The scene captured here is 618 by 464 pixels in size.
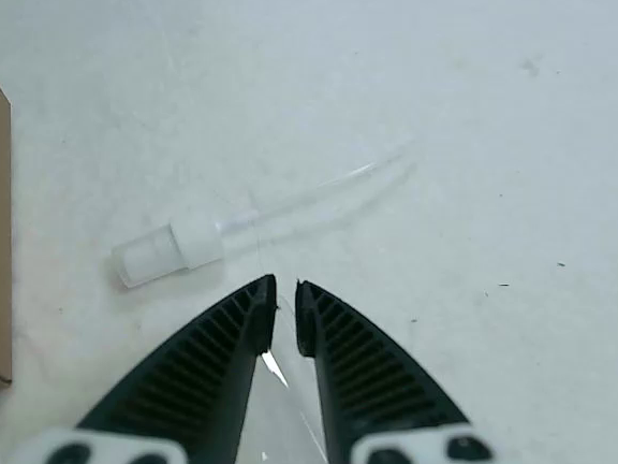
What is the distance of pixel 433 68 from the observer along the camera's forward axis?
0.266 m

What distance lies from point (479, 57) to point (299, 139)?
0.115 metres

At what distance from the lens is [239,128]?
0.243 m

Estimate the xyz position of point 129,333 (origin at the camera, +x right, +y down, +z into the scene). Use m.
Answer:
(-0.068, 0.038, 0.183)

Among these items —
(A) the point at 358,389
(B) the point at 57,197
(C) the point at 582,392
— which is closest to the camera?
(A) the point at 358,389

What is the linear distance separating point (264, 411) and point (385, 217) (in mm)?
95

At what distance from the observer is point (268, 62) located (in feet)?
0.887

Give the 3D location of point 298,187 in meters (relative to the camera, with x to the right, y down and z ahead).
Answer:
(-0.005, -0.020, 0.221)

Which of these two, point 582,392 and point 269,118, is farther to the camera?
point 269,118

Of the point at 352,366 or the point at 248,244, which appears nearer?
the point at 352,366

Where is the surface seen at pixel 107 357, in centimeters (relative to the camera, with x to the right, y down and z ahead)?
(-7.4, 4.6, 17.8)

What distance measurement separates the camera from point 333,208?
0.702 ft

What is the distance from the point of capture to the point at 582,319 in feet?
0.603

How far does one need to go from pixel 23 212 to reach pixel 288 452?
15.6 centimetres

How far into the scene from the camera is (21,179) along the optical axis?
0.743 ft

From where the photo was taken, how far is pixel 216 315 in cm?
11.8

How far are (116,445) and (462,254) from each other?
159mm

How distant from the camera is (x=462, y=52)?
0.272 m

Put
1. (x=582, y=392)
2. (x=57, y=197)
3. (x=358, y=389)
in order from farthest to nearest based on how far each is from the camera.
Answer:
(x=57, y=197) → (x=582, y=392) → (x=358, y=389)

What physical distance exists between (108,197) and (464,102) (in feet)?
0.591

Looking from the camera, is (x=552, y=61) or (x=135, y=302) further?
(x=552, y=61)

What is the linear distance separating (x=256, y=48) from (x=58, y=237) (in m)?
0.149

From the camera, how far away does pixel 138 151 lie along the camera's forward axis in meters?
0.235
